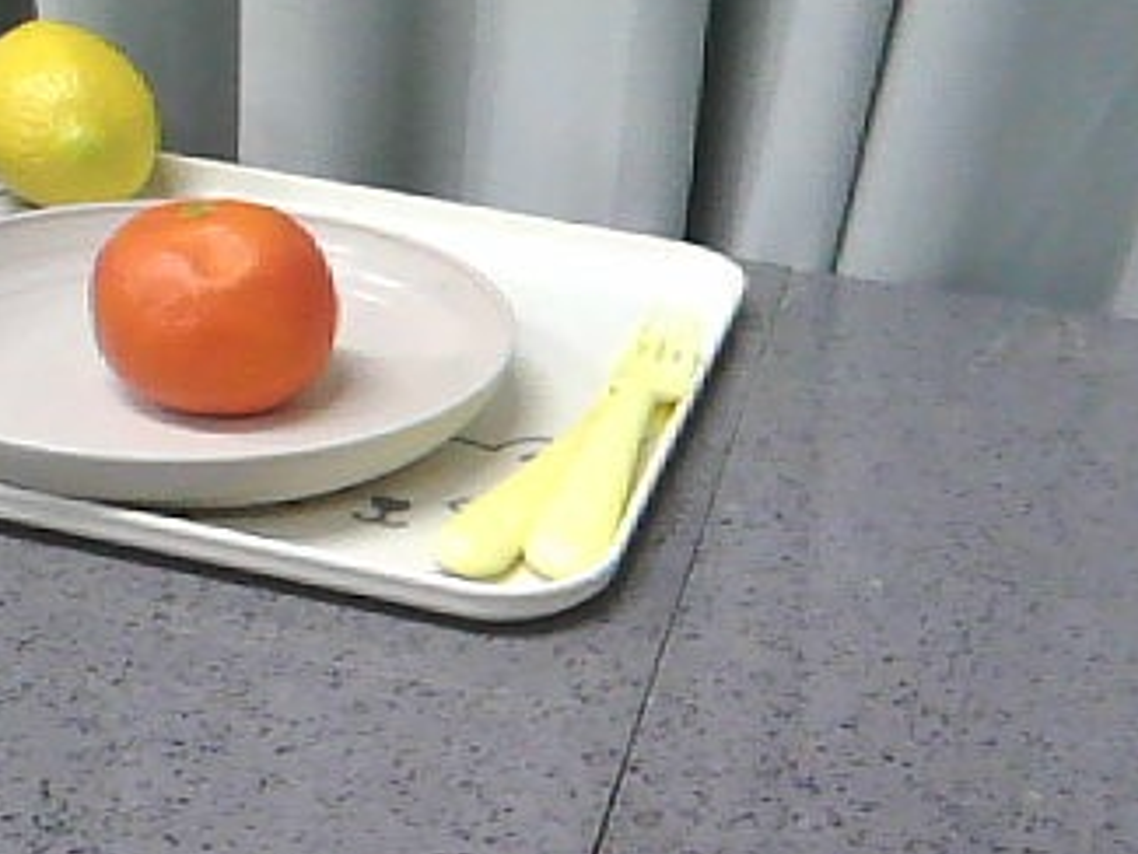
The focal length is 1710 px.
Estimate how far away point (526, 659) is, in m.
0.419
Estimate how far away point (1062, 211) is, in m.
0.649
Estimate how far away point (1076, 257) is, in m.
0.655
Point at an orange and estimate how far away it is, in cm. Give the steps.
Pixel: (215, 292)
Edges: (92, 308), (337, 308)
Apparent size = 337 - 92 = 245 px
Physical size ≈ 6.9 cm
Depth = focal length · physical size / apparent size = 1710 · 6.9 / 245 = 48.2 cm
